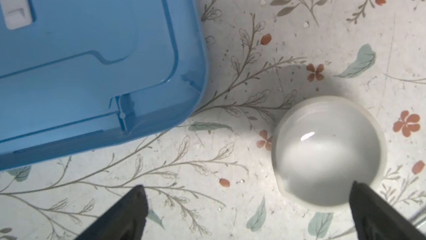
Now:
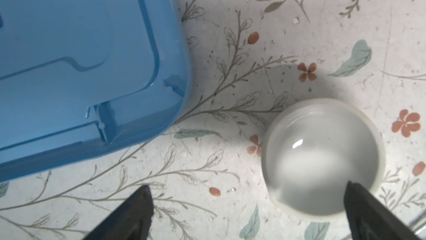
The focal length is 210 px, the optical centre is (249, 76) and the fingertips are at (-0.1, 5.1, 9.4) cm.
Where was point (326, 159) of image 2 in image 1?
[331, 154]
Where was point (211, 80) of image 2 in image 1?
[225, 77]
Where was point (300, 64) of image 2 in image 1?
[308, 65]
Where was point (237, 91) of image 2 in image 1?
[249, 88]
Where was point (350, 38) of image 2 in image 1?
[356, 43]
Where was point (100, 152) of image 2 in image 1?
[118, 141]
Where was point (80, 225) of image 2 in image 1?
[95, 211]
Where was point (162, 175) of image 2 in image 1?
[175, 165]
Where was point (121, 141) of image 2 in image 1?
[139, 131]
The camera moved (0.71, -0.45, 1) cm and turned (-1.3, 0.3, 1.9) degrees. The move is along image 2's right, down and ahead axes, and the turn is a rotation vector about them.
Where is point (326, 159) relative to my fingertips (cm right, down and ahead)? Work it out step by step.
In image 1: (331, 154)
Lens distortion: small
With the camera's turn undone = (331, 154) rotated by (1.3, -0.3, -1.9) degrees = (332, 146)
Parallax in y = 146 - 159 = -13 px
Pixels from centre = 146 - 76 = 70 px
Depth = (focal length × move down - pixels from centre × move ahead) / parallax = (210 × (-0.45) - 70 × 1) / (-13) = (-94.5 - 70) / (-13) = -164.5 / (-13) = 12.7 cm
Right of the camera ≈ 4.6 cm
Down from the camera ≈ 4.6 cm
From the fingertips = (right, down, depth) - fingertips = (4.6, 4.6, 12.7) - (-0.1, 5.1, 9.4) = (4.7, -0.5, 3.3) cm
Would closing now pinch that exact spot? no
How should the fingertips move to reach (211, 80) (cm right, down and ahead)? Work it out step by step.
In image 1: (225, 77)
Lens distortion: small
With the camera's turn undone = (225, 77) rotated by (1.3, -0.3, -1.9) degrees = (224, 73)
Parallax in x = 224 - 211 = 13 px
Pixels from centre = 224 - 249 = -25 px
Depth = (focal length × move right - pixels from centre × move ahead) / parallax = (210 × 0.71 - (-25) × 1) / 13 = (149.1 - (-25)) / 13 = 174.1 / 13 = 13.4 cm
Right of the camera = (x - centre x) × depth / focal length = (211 - 249) × 13.4 / 210 = -2.4 cm
Down from the camera = (y - centre y) × depth / focal length = (80 - 76) × 13.4 / 210 = 0.3 cm
From the fingertips = (right, down, depth) - fingertips = (-2.4, 0.3, 13.4) - (-0.1, 5.1, 9.4) = (-2.3, -4.8, 4.0) cm
Would closing now pinch that exact spot? no
